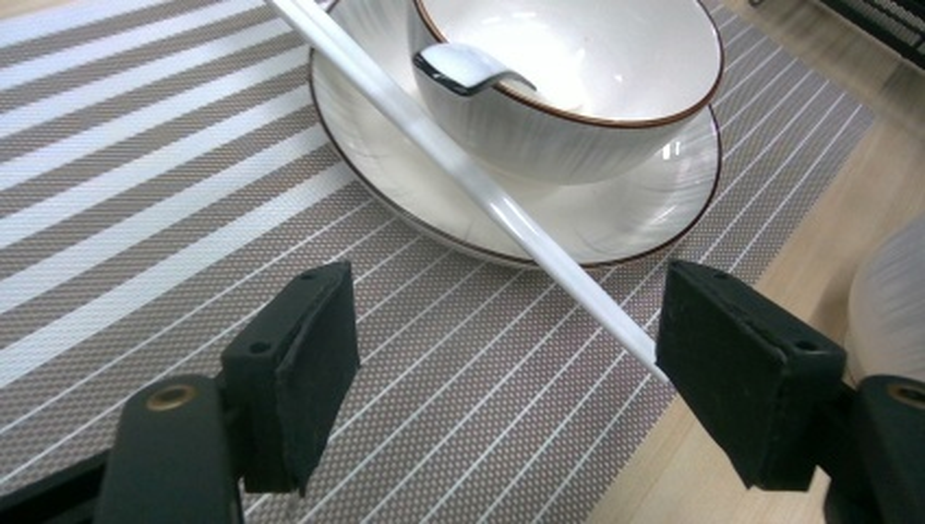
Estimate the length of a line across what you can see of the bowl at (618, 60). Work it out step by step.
True size: about 9.7 cm
Edge pixels: (422, 92), (714, 92)
Size in the image = 714 - 422 = 292 px
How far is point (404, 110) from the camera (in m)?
0.150
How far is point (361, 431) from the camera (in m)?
0.153
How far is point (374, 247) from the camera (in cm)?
18.6
